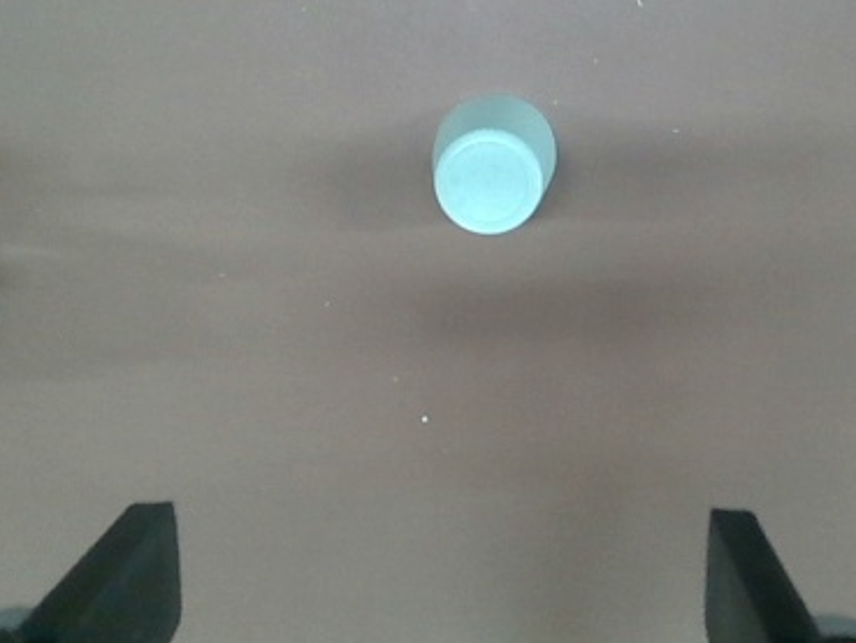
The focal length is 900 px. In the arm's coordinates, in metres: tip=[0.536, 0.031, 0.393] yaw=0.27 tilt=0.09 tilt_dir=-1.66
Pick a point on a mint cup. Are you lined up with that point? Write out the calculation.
Mint cup: pixel (492, 165)
Where the gripper would land: (503, 198)
Gap right in the image ≈ -0.004 m
Gap up in the image ≈ 0.018 m
Image right, in the arm's axes = (cos(yaw), sin(yaw)) = (cos(0.27), sin(0.27)) = (0.964, 0.267)
Image up, in the arm's axes = (-sin(yaw), cos(yaw)) = (-0.267, 0.964)
Move = gap right × image right + gap up × image up = -0.004 × (0.964, 0.267) + 0.018 × (-0.267, 0.964) = (-0.009, 0.016) m
Target = tip + move = (0.536, 0.031) + (-0.009, 0.016) = (0.527, 0.047) m
Length of the move = √((-0.009)² + 0.016²) = 0.018 m
Lined up (within 0.02 m)? 0.018 < 0.02, so yes
